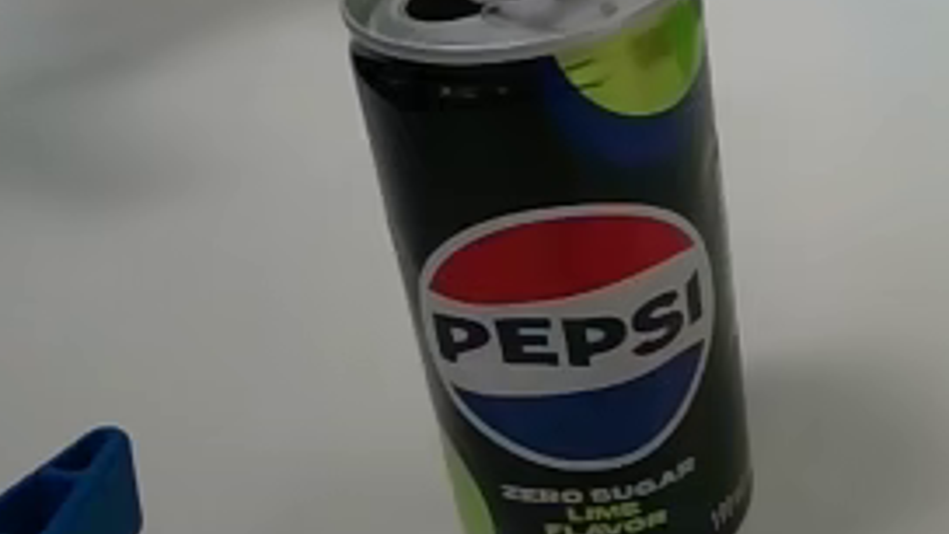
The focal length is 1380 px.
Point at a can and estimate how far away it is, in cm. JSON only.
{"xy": [546, 151], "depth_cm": 18.3}
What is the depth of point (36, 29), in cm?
48.1
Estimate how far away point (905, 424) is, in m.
0.252
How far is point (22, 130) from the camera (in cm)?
40.8
